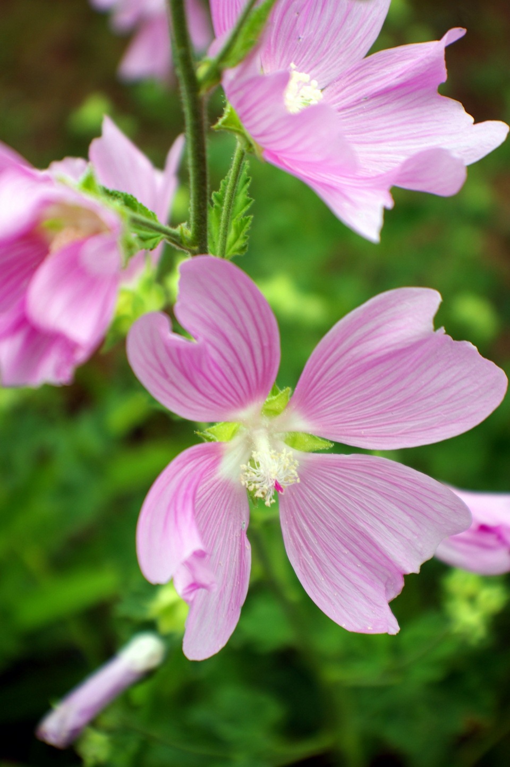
The z-distance from the camera to the pink petal seen at x=394, y=378 is 19.7 cm.
The breadth of the pink mallow flower seen at x=265, y=459 is about 6.9 cm.
The width across the small green leaflet seen at x=235, y=217 works out to 0.7 cm.
A gripper closing on the pink petal seen at x=394, y=378 needs an opening of about 2.7 cm.
The pink mallow flower seen at x=265, y=459 appears at a camera distance of 20.9 cm.
